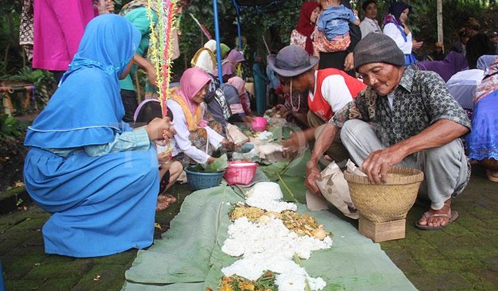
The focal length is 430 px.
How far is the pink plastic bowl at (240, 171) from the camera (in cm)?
408.4
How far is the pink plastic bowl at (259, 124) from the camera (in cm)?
700.8
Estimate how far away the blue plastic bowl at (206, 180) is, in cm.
396.5
